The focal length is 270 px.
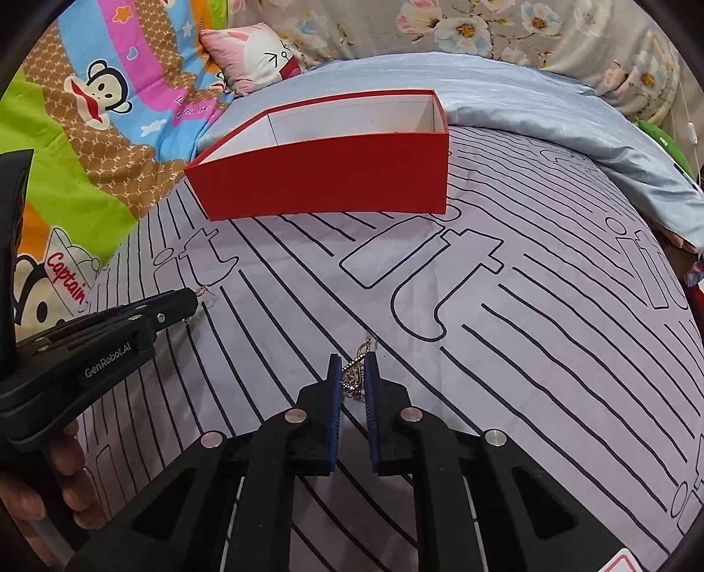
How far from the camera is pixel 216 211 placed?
0.781ft

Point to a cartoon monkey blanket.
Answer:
[88, 132]

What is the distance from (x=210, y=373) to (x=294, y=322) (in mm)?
62

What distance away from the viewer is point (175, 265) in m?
0.22

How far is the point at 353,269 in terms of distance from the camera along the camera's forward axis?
0.572ft

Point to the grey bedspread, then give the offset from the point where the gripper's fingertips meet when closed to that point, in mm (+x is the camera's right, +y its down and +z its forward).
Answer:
[550, 352], offset (105, -6, -12)

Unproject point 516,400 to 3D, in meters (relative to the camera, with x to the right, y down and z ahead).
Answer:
(0.079, 0.050, 0.108)

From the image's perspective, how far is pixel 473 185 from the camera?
0.21 m

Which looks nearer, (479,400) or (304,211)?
(479,400)

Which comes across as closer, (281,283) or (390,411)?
(390,411)

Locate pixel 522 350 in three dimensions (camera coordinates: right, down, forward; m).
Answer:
(0.089, 0.029, 0.122)

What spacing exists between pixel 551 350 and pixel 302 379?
13.5cm

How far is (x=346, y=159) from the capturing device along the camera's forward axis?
0.17m

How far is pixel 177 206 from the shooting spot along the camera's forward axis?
0.30 m

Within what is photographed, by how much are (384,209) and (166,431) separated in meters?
0.22

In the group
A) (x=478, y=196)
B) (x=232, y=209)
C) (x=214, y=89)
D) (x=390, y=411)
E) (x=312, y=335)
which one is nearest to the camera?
(x=390, y=411)

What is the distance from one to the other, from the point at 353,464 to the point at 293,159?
196mm

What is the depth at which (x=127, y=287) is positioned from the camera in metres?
0.21

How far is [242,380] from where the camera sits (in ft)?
0.46
